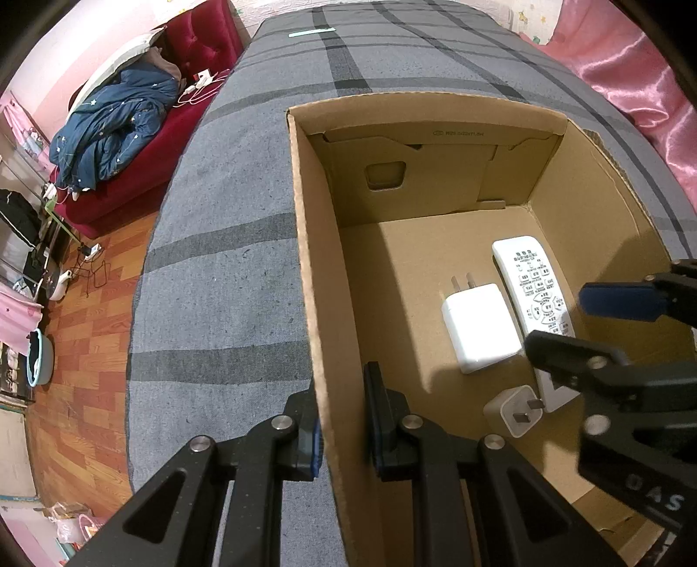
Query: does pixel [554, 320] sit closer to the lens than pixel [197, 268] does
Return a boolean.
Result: True
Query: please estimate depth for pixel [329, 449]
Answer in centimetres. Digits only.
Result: 6.2
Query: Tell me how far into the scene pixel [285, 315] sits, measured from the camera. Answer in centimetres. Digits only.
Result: 19.4
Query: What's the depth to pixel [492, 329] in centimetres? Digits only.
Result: 15.1
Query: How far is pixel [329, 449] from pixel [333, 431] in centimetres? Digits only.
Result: 0.5
